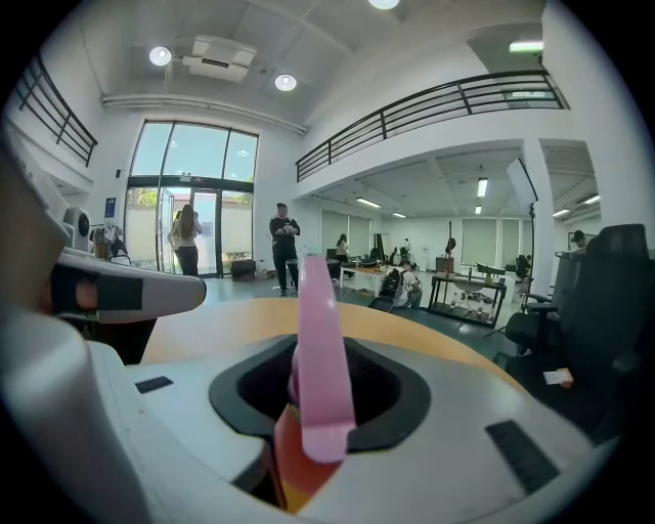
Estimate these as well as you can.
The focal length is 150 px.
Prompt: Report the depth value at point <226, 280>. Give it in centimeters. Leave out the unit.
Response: 282.3

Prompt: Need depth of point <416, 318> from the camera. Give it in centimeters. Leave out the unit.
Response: 157.3

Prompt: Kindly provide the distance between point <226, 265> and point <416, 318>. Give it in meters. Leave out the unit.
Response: 3.620

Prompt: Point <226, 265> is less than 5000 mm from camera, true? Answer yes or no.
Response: Yes

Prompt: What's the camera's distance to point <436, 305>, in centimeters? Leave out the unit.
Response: 175.7

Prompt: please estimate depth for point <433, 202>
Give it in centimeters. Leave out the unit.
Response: 333.2

